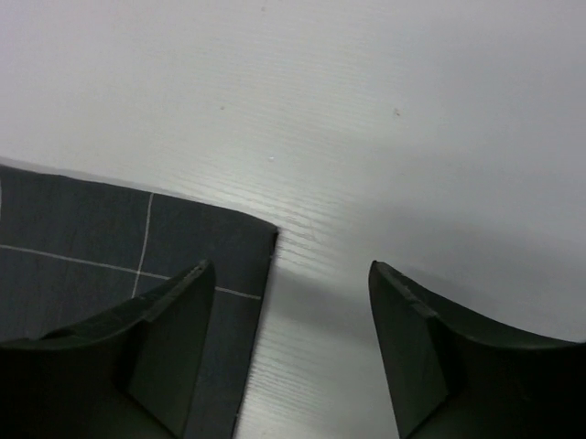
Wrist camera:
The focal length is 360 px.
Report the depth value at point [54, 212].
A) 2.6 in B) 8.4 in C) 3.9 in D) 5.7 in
B
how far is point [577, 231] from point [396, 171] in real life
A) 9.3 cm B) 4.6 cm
A
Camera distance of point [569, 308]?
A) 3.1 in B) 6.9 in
B
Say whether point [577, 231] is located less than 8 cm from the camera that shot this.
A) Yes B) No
B
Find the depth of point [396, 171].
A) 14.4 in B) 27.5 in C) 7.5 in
C
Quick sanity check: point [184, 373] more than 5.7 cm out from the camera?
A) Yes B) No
A
